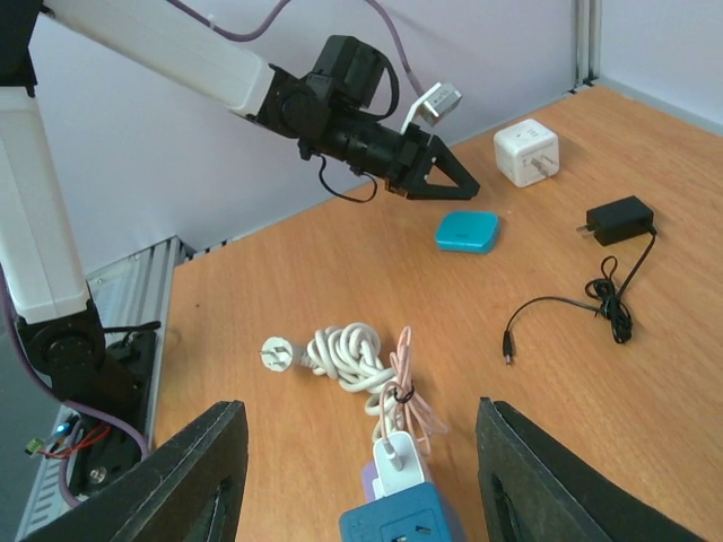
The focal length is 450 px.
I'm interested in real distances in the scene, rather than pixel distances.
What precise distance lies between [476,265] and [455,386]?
0.485 ft

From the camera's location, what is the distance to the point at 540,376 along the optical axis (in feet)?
1.208

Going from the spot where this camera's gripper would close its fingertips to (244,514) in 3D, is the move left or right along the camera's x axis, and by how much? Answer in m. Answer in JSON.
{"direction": "left", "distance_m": 0.095}

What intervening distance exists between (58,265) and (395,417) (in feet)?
1.048

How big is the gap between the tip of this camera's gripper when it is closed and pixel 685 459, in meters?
0.310

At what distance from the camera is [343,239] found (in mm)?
592

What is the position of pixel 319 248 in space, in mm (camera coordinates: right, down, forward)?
(-52, -25, 595)

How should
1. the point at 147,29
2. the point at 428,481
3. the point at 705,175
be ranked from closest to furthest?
1. the point at 428,481
2. the point at 147,29
3. the point at 705,175

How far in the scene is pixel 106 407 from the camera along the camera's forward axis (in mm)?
457

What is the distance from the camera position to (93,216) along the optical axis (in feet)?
2.245

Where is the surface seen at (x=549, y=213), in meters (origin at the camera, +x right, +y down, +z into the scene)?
(0.217, -0.061, 0.502)

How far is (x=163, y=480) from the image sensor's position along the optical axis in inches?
2.39

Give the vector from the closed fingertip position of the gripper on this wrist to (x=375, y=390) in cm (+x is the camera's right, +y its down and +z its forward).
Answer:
(1.4, 6.9, 27.8)

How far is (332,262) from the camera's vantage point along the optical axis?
56.4cm

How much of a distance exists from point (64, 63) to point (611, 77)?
775 mm

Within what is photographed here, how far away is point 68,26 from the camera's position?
329 mm

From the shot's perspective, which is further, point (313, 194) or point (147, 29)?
point (313, 194)

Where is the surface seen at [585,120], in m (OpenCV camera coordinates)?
(0.313, -0.203, 0.607)

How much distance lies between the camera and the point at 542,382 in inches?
14.36

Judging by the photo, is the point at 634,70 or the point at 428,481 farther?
the point at 634,70

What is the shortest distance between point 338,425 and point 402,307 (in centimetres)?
14.0

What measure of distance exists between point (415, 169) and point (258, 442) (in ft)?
1.044

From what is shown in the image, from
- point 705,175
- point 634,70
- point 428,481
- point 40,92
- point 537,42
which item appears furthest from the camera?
point 537,42

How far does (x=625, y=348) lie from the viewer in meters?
0.362

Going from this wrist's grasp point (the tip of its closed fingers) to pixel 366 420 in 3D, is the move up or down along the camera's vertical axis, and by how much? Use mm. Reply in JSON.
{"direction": "down", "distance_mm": 101}

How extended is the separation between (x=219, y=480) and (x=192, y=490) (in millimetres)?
13
